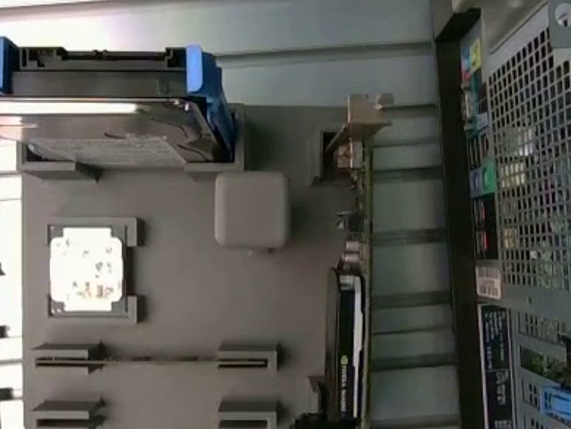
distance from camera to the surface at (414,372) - 36 cm
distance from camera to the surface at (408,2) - 38 cm
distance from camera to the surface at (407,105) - 37 cm
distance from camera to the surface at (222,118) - 28 cm
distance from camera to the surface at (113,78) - 22 cm
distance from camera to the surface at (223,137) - 30 cm
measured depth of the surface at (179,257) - 36 cm
